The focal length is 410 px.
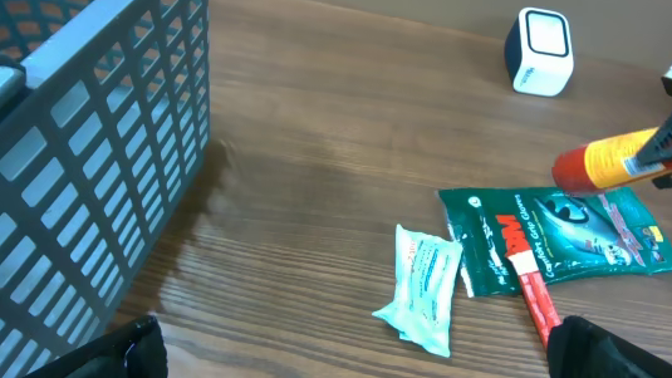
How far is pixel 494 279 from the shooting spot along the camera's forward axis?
1.421ft

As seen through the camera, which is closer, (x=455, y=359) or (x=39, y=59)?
(x=39, y=59)

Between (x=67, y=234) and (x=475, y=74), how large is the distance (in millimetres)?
612

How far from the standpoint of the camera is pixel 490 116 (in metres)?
0.61

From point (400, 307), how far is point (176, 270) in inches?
8.79

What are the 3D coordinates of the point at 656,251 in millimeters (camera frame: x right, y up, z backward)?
(402, -79, -479)

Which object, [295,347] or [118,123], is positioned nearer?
[118,123]

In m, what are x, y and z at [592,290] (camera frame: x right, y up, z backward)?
(0.300, -0.119, -0.454)

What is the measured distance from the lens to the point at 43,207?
222 mm

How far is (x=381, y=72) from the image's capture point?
2.105 ft

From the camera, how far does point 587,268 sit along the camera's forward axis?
453 mm

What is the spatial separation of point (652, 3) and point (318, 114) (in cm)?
61.0

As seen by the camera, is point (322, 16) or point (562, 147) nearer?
point (562, 147)

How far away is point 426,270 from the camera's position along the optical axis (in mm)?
410

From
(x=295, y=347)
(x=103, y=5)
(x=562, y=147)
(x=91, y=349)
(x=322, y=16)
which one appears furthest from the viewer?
(x=322, y=16)

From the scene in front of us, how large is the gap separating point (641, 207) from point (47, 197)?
632 millimetres

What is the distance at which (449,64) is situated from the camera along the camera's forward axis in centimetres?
67.5

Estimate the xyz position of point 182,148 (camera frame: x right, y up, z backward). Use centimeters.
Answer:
(-14.6, 3.8, -40.1)

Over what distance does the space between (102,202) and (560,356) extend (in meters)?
0.28

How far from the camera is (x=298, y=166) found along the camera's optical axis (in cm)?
51.1

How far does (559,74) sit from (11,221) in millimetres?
688

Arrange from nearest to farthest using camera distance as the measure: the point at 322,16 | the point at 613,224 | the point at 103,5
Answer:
the point at 103,5 → the point at 613,224 → the point at 322,16

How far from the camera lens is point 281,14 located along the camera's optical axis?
0.70m
